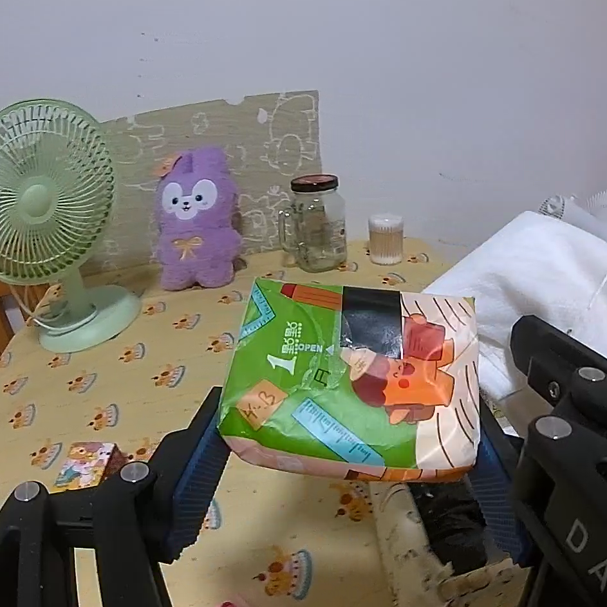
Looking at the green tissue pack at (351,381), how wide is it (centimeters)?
roughly 7.0 centimeters

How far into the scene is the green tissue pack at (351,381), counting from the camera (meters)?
roughly 0.106 meters

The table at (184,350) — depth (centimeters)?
roughly 43.9 centimeters

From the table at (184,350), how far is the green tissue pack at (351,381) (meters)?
roughly 0.386 meters

